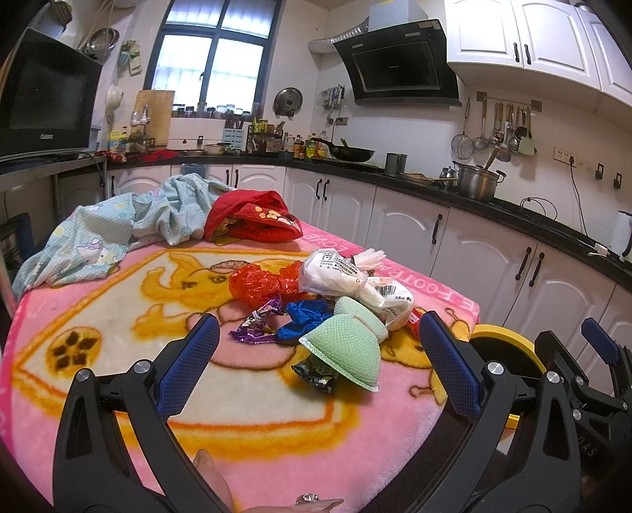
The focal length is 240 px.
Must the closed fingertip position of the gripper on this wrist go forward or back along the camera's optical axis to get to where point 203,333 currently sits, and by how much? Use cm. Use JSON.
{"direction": "back", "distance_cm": 3.9}

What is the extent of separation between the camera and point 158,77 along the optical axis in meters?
1.35

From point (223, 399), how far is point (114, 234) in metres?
0.43

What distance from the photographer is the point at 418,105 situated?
136.2cm

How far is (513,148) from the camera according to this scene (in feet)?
3.01

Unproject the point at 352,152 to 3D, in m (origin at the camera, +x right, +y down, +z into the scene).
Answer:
(0.235, -0.625, 1.446)

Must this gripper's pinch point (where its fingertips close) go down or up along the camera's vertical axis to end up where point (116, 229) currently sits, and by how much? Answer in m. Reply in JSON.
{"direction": "up", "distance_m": 0.080}

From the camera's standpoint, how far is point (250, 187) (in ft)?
5.23

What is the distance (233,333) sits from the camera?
27.2 centimetres

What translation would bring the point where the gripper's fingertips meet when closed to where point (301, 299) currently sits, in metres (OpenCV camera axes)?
(-0.020, 0.035, 0.214)

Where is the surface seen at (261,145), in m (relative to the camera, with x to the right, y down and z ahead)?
(-0.476, -0.932, 1.962)

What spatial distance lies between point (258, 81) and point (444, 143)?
1.77m

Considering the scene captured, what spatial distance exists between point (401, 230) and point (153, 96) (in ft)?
6.55

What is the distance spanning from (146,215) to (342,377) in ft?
1.66

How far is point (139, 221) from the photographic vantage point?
0.43m

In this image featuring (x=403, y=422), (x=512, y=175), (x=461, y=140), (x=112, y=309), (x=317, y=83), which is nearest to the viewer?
(x=403, y=422)

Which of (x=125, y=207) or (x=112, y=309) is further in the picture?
(x=125, y=207)

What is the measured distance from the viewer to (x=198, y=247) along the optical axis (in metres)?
0.50

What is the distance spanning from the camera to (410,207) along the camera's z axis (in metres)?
1.00

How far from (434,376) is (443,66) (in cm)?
156.4

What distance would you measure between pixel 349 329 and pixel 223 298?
7.95 inches

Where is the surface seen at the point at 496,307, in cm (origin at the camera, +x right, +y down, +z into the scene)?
(69.1, 21.6, 72.4)

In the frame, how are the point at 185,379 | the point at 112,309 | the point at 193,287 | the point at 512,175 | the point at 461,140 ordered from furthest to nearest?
the point at 461,140
the point at 512,175
the point at 193,287
the point at 112,309
the point at 185,379

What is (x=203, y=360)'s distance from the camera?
88mm

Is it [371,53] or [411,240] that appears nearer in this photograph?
[411,240]

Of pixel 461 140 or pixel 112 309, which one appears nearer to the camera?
pixel 112 309

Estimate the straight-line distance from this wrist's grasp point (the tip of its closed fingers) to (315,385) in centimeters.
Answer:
11.9
